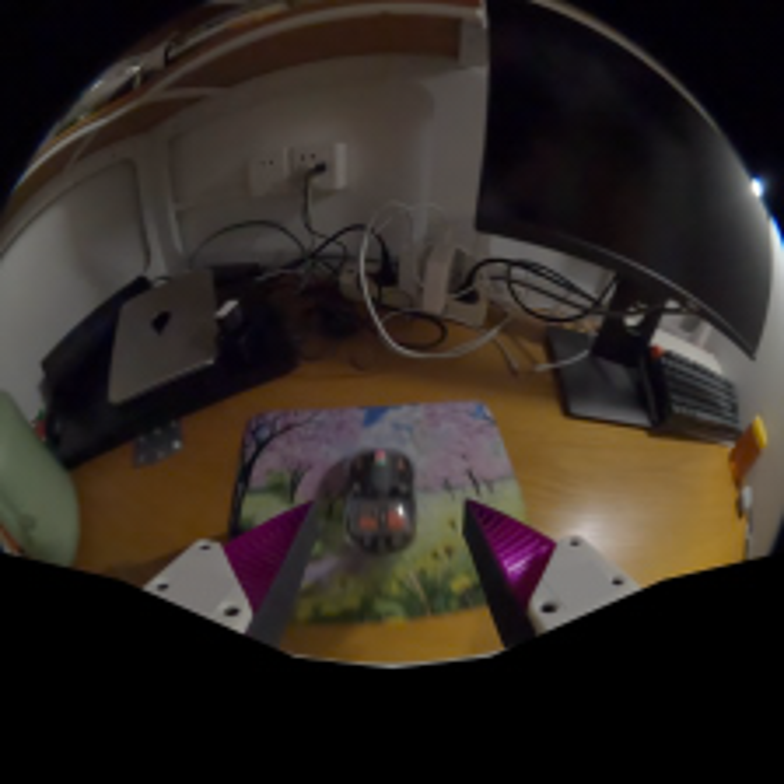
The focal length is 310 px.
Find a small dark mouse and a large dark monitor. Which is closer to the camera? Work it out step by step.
Small dark mouse: at (379, 495), depth: about 21.6 cm
Large dark monitor: at (565, 169), depth: about 17.4 cm
Depths: 17.4 < 21.6
Closer: large dark monitor
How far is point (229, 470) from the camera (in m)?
0.264
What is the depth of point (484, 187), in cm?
20.6
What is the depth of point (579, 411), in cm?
32.7
